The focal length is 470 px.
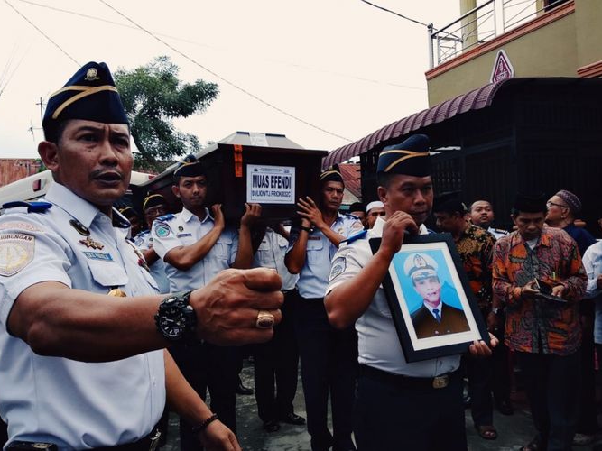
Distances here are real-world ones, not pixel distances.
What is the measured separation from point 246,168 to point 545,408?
283 cm

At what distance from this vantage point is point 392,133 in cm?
746

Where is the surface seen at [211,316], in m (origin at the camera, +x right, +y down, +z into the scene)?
(-0.16, 0.16, 0.84)

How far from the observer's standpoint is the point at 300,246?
384 centimetres

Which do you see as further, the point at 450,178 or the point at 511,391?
the point at 450,178

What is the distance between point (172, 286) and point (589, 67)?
5899mm

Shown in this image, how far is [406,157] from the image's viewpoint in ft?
7.94

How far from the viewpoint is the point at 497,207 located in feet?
20.6

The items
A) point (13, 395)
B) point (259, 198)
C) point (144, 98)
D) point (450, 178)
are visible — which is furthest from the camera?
point (144, 98)

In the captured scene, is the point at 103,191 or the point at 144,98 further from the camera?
the point at 144,98

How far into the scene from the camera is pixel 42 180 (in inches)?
364

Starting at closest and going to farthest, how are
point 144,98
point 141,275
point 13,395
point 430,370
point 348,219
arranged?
1. point 13,395
2. point 141,275
3. point 430,370
4. point 348,219
5. point 144,98

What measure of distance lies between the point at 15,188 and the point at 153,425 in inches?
412

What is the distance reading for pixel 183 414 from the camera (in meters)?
1.62

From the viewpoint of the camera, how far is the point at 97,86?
4.66ft

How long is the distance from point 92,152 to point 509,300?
324 cm

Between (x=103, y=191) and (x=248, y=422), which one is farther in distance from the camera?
(x=248, y=422)

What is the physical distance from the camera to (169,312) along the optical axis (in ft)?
2.80

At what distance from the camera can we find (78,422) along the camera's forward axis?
3.99 ft

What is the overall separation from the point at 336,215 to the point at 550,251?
67.3 inches

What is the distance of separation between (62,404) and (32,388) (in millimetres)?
85

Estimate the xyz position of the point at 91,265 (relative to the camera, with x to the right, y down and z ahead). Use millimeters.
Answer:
(-567, 109, 1284)

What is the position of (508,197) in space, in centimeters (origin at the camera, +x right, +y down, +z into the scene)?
(265, -36, 607)
